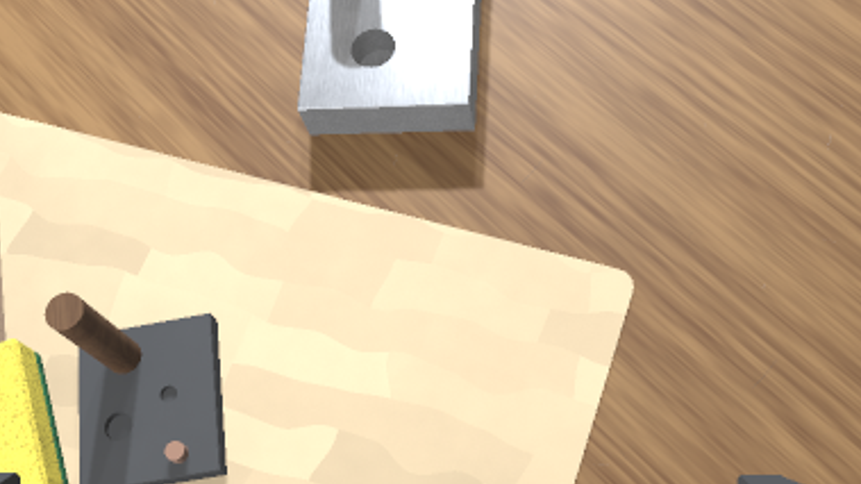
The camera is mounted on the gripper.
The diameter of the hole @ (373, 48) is 0.9 inches.
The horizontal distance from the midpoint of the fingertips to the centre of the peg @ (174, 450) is 7.5 inches.
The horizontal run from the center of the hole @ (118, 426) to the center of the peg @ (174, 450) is 1.4 inches.
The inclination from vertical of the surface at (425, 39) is 90 degrees.
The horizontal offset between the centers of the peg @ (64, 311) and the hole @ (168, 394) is 1.3 inches.
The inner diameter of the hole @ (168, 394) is 0.3 inches.
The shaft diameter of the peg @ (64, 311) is 0.7 inches.
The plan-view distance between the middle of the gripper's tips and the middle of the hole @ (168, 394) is 8.4 inches.
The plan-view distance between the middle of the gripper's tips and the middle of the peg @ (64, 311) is 9.7 inches.
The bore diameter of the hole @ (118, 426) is 0.6 inches.
